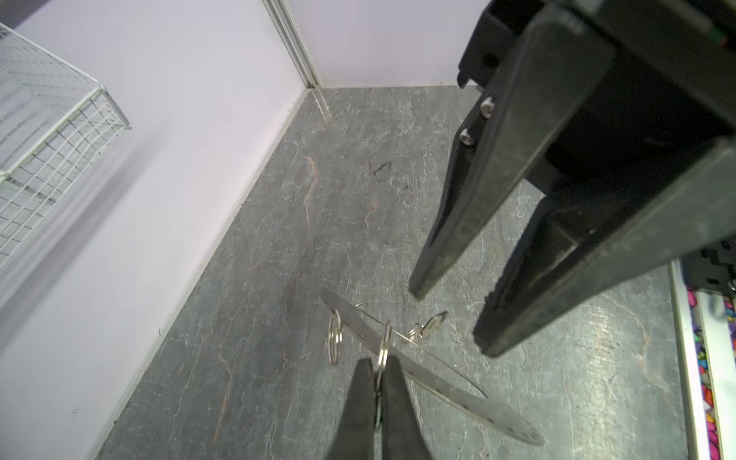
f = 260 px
Which is at a greater distance from the camera, the spot at pixel x=513, y=413 or the spot at pixel x=97, y=386?
the spot at pixel x=97, y=386

What distance separates the spot at pixel x=128, y=273 from the camera?
44.0 cm

Tell which is farther away: the spot at pixel x=144, y=32 or the spot at pixel x=288, y=139.
the spot at pixel x=288, y=139

Please identify which of the spot at pixel x=677, y=349 and the spot at pixel x=81, y=225 is nearest the camera.
the spot at pixel x=677, y=349

How far from the spot at pixel x=513, y=413 is the spot at pixel x=144, y=32?
72.4 cm

